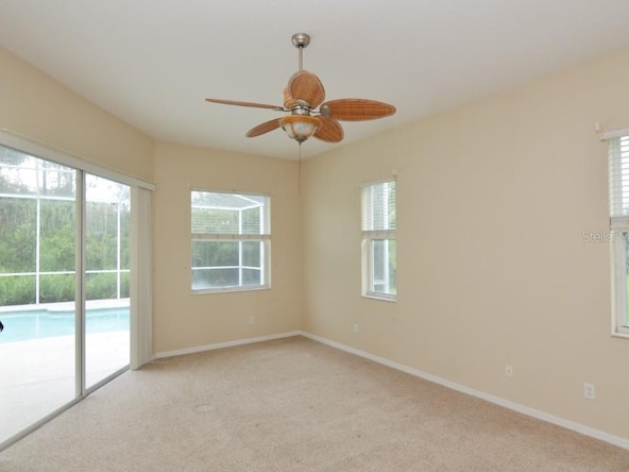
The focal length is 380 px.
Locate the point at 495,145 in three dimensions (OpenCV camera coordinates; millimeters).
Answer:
(1604, -806, 3425)

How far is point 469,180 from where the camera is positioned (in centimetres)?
364

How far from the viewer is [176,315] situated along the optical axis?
16.0 ft

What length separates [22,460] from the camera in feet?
7.96

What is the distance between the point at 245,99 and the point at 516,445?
3.46 m

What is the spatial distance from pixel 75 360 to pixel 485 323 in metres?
3.70

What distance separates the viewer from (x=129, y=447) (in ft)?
8.59

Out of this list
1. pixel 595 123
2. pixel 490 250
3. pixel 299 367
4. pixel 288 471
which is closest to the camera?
pixel 288 471

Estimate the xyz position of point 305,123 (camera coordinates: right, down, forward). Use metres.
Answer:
(-0.05, -0.63, 2.15)

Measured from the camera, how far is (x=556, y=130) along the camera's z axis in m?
3.02

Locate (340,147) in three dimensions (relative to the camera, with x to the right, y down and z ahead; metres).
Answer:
(0.35, -1.20, 5.17)

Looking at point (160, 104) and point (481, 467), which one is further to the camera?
point (160, 104)

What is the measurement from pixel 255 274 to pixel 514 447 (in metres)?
3.84

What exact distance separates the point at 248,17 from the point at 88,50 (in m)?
1.20

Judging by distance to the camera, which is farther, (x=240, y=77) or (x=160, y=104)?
(x=160, y=104)

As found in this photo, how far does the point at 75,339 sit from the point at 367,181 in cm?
350

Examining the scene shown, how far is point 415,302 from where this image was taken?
4131 millimetres

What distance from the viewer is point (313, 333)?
18.6ft

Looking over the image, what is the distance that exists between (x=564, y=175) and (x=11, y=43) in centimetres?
402

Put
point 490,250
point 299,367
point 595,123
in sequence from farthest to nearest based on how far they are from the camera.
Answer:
point 299,367
point 490,250
point 595,123

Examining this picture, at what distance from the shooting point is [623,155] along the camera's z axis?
107 inches

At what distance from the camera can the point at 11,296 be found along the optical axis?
2689 mm

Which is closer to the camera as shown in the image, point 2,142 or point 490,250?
point 2,142
